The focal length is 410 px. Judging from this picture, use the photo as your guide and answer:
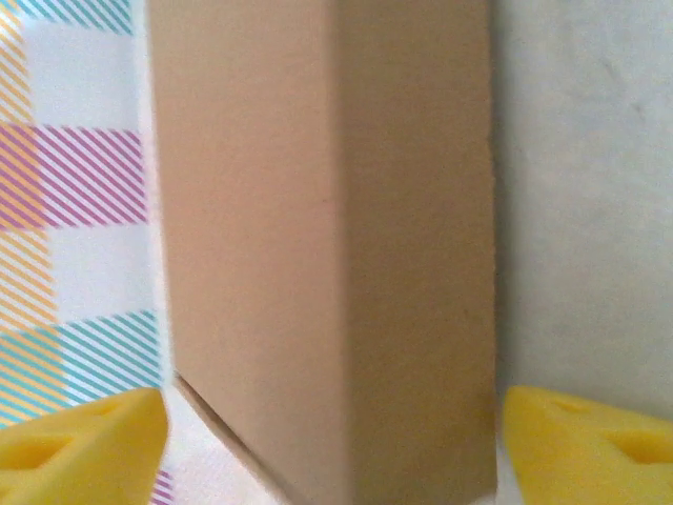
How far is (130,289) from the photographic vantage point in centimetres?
40.3

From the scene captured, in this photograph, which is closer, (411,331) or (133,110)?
(411,331)

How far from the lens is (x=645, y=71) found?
7.6 cm

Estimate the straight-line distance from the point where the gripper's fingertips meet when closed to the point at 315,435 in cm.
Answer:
0.9

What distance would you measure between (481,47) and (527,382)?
7.8 centimetres

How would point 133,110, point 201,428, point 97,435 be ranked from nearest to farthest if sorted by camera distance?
point 97,435, point 201,428, point 133,110

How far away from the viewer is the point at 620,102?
0.262ft

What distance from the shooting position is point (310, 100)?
7.6 centimetres

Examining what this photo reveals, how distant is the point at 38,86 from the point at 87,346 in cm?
23.3

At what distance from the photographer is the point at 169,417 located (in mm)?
387

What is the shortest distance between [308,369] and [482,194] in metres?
0.052

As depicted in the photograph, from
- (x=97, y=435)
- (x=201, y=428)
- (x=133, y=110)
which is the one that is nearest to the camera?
(x=97, y=435)

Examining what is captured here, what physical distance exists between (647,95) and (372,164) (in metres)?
0.053

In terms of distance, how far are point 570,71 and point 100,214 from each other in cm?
39.7

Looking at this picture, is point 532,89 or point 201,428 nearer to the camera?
point 532,89

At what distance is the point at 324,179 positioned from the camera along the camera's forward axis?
7.5 centimetres

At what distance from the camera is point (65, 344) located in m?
0.375

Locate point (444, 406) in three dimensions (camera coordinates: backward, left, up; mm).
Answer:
(-87, -24, -32)

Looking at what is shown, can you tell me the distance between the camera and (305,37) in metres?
0.076

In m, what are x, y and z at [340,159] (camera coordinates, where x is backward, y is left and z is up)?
(-0.073, -0.002, 0.017)

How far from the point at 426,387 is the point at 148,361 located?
401 mm

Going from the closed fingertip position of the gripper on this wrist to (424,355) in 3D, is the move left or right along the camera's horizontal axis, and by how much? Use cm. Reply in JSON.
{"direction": "right", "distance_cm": 1.8}

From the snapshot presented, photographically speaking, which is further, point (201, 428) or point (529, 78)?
point (201, 428)

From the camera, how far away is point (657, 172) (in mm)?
76

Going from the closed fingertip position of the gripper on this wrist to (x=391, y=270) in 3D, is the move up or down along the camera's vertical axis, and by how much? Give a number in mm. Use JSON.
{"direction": "up", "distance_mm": 32}

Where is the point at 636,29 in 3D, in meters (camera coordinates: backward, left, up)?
(-0.077, -0.057, 0.042)

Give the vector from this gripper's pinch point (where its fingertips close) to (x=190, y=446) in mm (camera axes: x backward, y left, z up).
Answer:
(-249, 117, -126)
